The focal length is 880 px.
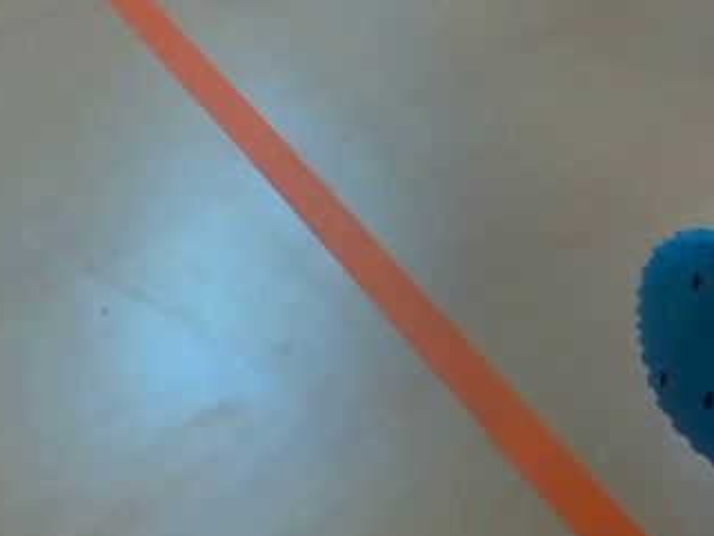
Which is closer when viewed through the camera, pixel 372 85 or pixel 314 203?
pixel 314 203

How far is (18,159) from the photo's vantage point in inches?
14.08

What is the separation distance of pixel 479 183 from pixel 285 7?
13.5 cm

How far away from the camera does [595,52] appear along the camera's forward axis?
1.499 ft

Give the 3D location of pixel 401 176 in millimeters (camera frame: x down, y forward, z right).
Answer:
(-40, 388, 18)

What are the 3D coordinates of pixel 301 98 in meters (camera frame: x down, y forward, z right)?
(-0.078, 0.403, -0.026)

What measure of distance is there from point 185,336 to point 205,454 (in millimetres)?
47

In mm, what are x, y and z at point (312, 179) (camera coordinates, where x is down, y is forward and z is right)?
(-39, 379, -20)

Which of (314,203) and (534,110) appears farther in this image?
(534,110)

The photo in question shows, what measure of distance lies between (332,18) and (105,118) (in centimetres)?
13.0

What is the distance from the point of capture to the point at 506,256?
37.4 centimetres

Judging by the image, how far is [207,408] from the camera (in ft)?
1.03

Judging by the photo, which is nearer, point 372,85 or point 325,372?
point 325,372

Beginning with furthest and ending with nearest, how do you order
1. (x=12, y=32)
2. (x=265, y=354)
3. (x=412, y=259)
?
1. (x=12, y=32)
2. (x=412, y=259)
3. (x=265, y=354)

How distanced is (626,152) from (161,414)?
24.6 cm

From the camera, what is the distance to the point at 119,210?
0.35 metres

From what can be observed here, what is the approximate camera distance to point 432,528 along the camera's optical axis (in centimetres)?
30.5

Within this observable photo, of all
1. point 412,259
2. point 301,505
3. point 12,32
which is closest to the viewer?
point 301,505

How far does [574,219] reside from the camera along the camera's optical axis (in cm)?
39.3

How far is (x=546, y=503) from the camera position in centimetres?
31.8

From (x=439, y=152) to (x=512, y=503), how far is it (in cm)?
15.9

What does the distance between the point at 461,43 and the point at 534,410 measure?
0.20 metres

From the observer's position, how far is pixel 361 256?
361 mm
